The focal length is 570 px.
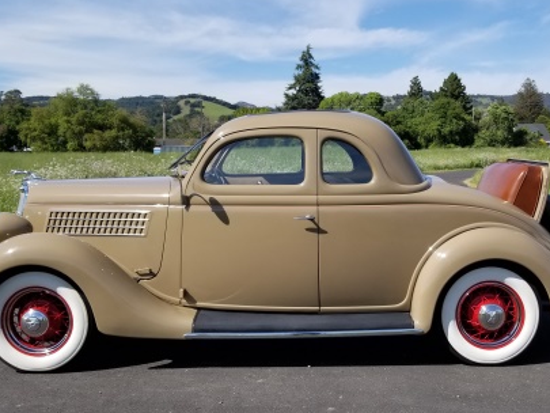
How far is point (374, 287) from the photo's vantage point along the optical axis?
4.07m

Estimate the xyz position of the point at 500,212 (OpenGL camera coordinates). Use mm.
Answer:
(1652, -45, -4050)

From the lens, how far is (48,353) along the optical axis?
13.4ft

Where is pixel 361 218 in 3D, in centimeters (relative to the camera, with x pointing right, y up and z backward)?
(62, -8, -399)

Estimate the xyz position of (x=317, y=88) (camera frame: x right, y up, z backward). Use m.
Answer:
(2.17, 6.02, -28.88)

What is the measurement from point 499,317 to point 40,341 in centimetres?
322

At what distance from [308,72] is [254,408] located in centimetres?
2562

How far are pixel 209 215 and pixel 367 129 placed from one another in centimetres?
131

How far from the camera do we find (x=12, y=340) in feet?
13.4

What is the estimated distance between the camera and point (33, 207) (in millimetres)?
4374

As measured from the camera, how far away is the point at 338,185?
4.03 metres

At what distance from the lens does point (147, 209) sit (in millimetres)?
4174

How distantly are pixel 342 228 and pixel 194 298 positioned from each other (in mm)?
1184

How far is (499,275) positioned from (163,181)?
102 inches

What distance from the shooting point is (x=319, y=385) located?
12.2 feet

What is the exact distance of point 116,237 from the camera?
4205mm

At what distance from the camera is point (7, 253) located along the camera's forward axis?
398 cm

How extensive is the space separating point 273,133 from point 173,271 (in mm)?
1229
